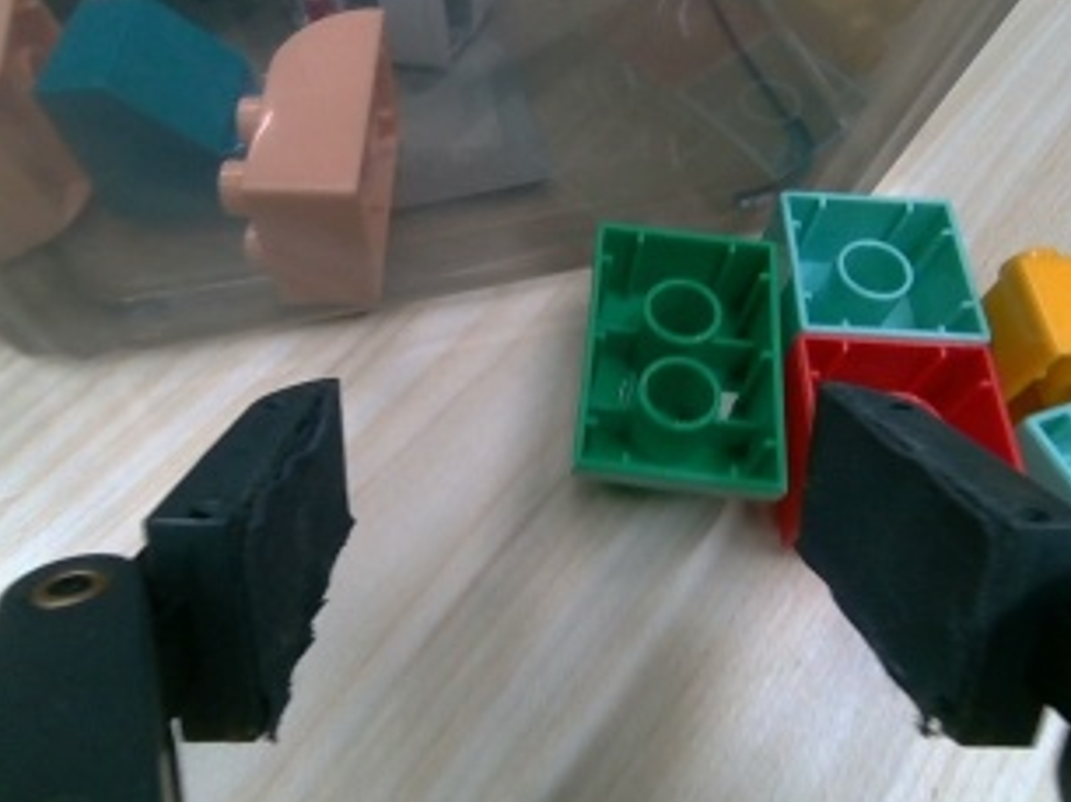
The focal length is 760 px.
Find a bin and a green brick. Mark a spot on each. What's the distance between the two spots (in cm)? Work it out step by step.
Bin: pixel (505, 169), depth ≈ 12.7 cm
Green brick: pixel (680, 358), depth ≈ 12.4 cm
Difference across the image ≈ 4.3 cm
Depth difference = 12.7 - 12.4 = 0.3 cm
Straight-line distance = √(difference across the image² + depth difference²) = √(4.3² + 0.3²) = 4.3 cm
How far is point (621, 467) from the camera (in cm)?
11.5
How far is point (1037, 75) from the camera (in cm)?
19.3
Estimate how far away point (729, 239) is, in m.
0.133
